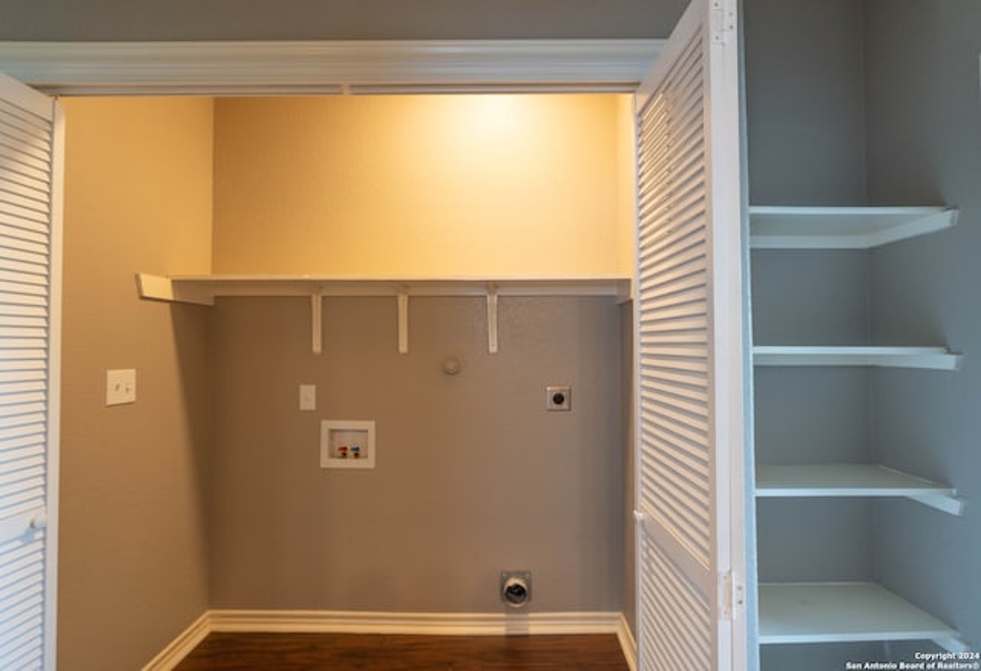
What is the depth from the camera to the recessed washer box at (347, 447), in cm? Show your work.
Opposite edges: (319, 444), (375, 444)
Actual size parallel to the image plane ≈ 26.6 cm
Apparent size = 375 − 319 = 56 px
Focal length ≈ 530 px
Distance = focal length × actual size / apparent size = 530 × 26.6 / 56 = 251.8 cm
